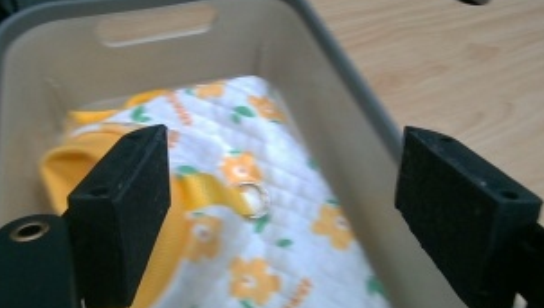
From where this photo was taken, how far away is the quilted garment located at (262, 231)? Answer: 229 mm
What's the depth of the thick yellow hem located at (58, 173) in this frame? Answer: 206 mm
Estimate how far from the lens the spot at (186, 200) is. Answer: 199 mm
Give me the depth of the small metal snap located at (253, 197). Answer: 240 mm
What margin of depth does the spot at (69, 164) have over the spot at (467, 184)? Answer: 131 mm
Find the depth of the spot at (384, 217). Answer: 219 mm
